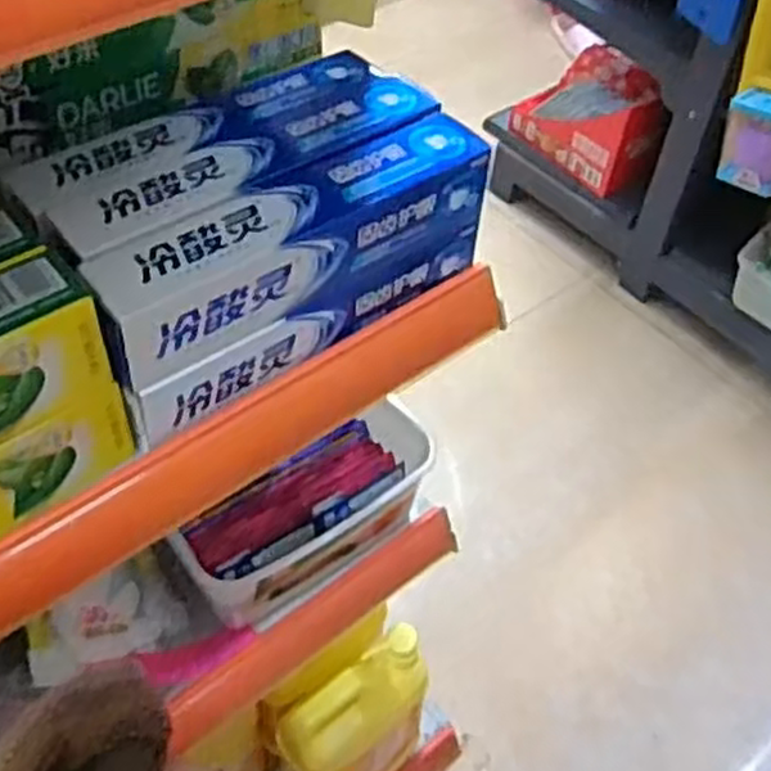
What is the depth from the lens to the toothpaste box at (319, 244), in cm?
48.7
